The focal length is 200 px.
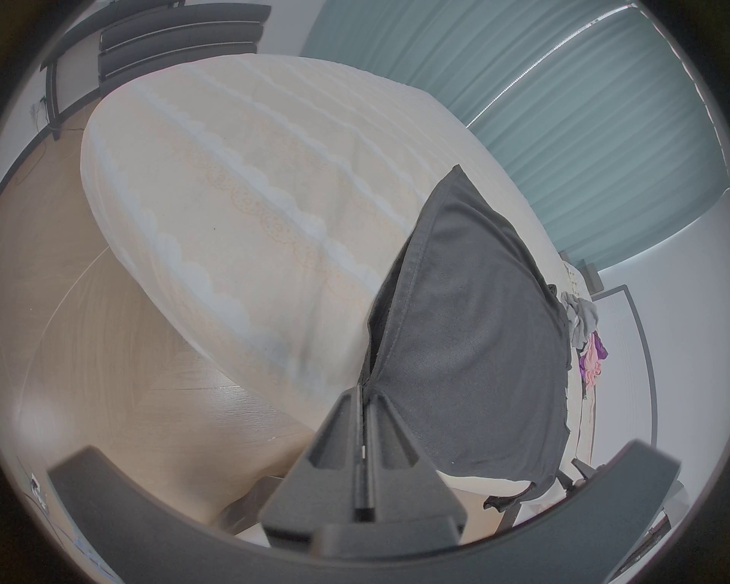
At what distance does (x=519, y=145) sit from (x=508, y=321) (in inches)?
64.08

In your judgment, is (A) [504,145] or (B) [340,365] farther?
(A) [504,145]

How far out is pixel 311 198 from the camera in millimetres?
136

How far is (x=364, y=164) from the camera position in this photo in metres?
0.184

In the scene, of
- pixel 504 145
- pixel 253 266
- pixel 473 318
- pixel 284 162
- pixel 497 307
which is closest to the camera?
pixel 253 266

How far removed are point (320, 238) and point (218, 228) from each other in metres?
0.066

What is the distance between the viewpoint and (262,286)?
10.3cm

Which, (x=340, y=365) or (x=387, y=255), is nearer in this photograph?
(x=340, y=365)

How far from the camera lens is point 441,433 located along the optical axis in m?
0.127

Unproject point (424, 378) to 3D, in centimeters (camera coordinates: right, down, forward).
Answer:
(4.3, 6.3, 13.3)

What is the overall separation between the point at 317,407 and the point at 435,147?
1.515ft

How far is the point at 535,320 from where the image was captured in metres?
0.262

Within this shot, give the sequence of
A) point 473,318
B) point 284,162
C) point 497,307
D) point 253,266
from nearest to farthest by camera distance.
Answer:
point 253,266 < point 284,162 < point 473,318 < point 497,307

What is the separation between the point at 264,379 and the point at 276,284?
0.182 feet

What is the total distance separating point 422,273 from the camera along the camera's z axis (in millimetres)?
163

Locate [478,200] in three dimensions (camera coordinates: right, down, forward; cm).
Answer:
(19.2, -15.4, 28.7)

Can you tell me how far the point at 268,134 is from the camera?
0.441 ft

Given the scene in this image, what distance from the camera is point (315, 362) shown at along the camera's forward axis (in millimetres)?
107

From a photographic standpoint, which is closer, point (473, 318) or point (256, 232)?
point (256, 232)

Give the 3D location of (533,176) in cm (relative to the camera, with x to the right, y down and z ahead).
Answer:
(127.1, -87.2, 106.9)

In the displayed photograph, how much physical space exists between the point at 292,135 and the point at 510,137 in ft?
5.542

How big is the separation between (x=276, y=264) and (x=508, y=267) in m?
0.314

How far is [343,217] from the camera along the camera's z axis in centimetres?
14.6
